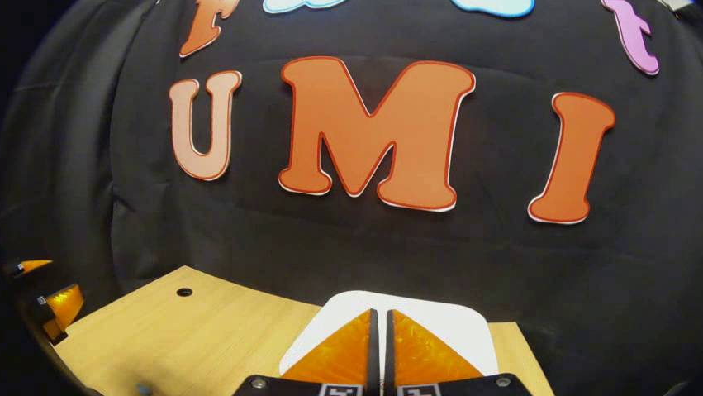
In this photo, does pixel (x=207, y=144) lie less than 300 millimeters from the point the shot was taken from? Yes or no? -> No.
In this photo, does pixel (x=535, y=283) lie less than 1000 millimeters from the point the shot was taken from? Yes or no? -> Yes.
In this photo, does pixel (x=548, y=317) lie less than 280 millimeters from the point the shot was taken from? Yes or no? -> No.
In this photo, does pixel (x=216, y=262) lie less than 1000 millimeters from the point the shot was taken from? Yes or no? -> Yes.
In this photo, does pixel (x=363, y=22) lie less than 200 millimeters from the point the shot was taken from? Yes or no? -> No.
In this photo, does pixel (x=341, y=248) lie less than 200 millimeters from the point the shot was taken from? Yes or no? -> No.
